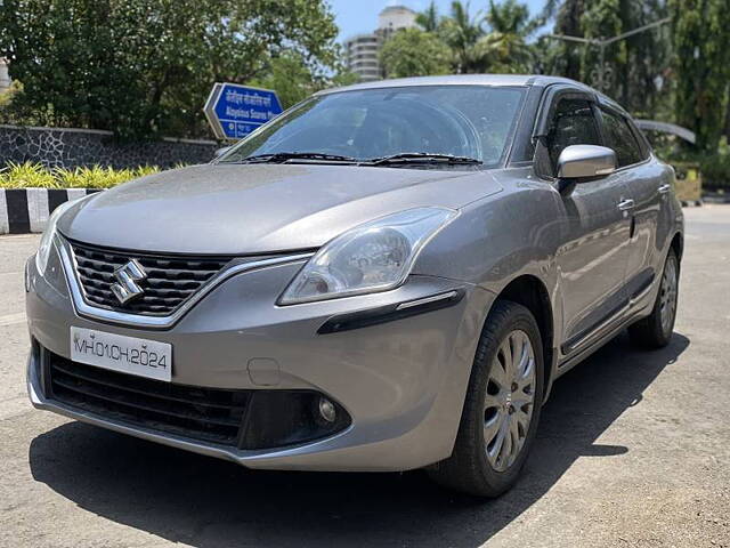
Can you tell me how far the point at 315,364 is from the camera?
2.33 m

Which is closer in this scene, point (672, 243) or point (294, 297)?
point (294, 297)

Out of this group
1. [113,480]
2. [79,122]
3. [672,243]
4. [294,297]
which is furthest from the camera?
[79,122]

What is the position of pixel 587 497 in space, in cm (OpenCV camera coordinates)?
(84, 84, 295)

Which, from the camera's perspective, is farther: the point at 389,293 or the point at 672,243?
the point at 672,243

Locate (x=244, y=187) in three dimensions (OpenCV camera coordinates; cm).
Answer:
(-45, -33, 297)

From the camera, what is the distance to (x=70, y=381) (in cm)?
282

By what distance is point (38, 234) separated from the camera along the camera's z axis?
916 cm

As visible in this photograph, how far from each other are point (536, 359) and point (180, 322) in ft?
4.62

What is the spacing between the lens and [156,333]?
8.00 ft

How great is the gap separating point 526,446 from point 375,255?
1109 millimetres

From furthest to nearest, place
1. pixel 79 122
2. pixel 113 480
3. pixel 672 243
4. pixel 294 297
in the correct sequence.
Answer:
pixel 79 122
pixel 672 243
pixel 113 480
pixel 294 297

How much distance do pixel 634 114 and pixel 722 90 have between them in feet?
29.3

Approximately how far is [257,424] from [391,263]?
65 cm

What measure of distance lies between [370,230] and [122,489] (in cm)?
134

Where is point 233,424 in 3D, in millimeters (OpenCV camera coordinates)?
(-412, 469, 2461)

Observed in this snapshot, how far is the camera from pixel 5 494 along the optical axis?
2795 mm

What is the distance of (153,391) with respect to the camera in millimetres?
2557

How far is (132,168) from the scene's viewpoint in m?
17.0

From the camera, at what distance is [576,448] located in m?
3.46

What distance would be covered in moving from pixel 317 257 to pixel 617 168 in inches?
96.4

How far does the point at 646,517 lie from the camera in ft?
9.13

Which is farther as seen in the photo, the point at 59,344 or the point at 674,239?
the point at 674,239
